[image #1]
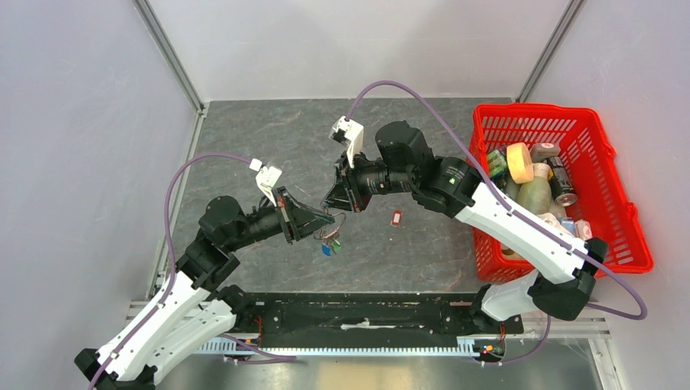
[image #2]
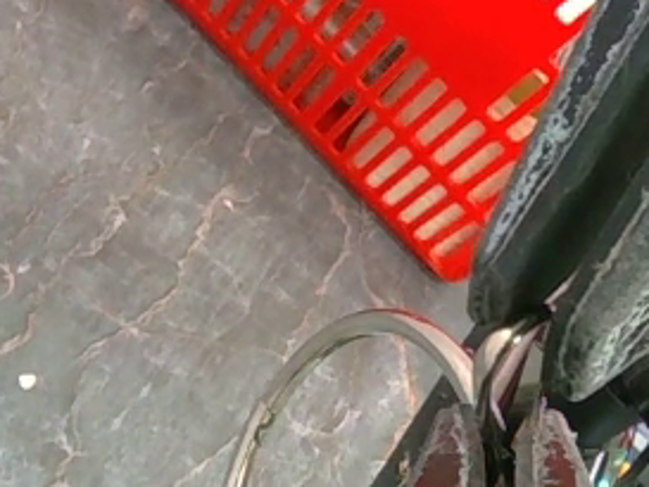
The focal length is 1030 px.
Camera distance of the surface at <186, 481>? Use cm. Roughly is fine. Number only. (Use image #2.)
47
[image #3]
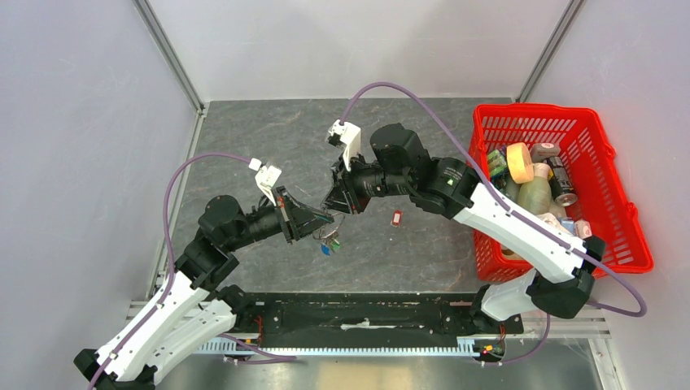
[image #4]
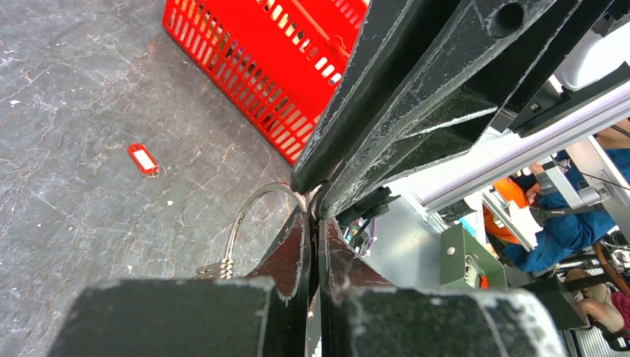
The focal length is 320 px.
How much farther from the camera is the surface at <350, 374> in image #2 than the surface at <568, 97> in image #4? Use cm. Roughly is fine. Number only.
16
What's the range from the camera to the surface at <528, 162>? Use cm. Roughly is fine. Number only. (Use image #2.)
11
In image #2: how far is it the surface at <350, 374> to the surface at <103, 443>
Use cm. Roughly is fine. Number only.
14
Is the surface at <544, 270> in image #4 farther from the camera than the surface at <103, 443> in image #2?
yes
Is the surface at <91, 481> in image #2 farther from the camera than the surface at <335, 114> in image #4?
yes
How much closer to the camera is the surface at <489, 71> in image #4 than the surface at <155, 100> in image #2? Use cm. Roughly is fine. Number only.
47
